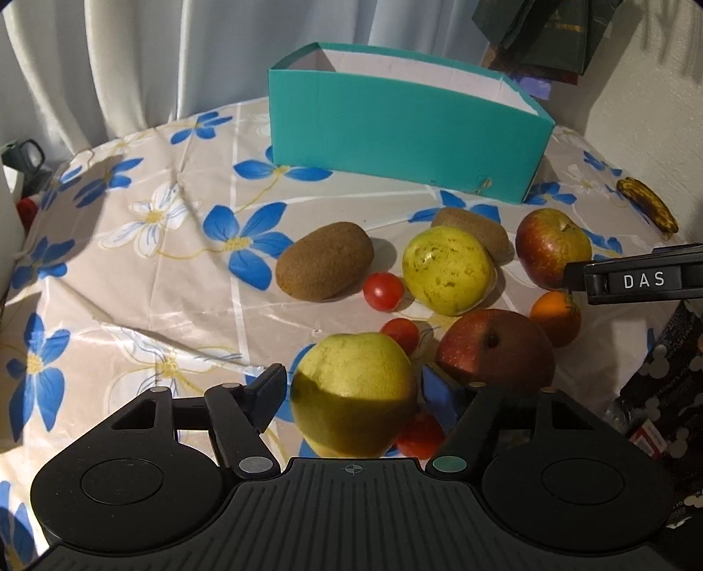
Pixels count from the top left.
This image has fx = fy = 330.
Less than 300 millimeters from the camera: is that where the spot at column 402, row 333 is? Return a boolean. true
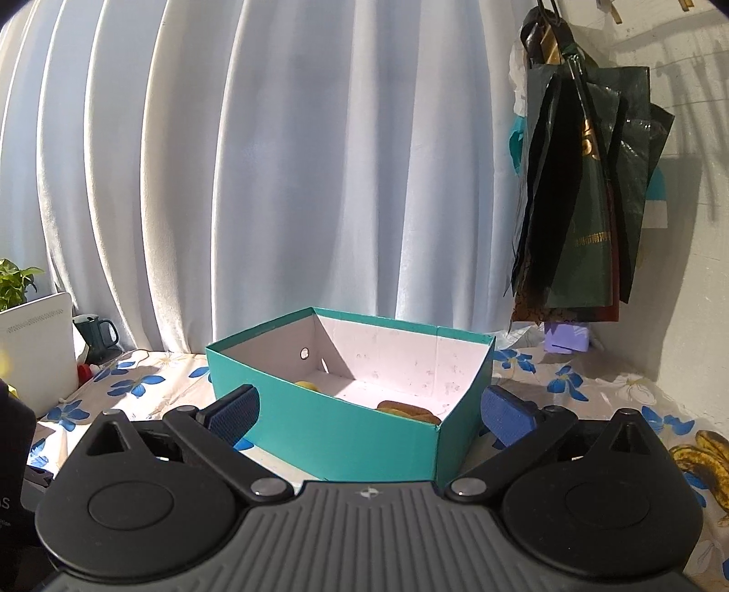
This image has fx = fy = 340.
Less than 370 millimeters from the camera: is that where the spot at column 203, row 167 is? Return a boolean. false
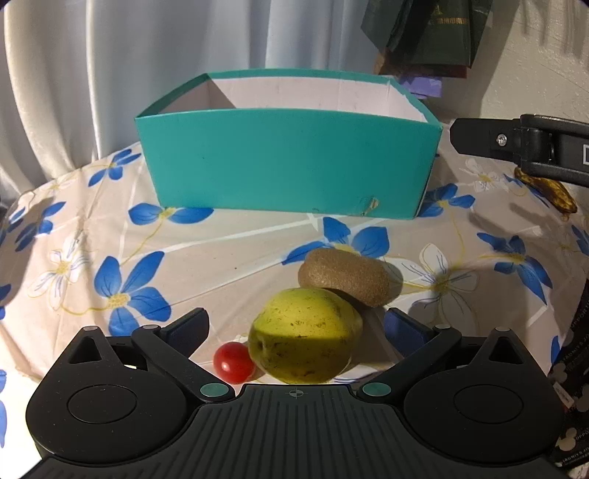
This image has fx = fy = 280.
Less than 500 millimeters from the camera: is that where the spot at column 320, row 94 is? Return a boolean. true
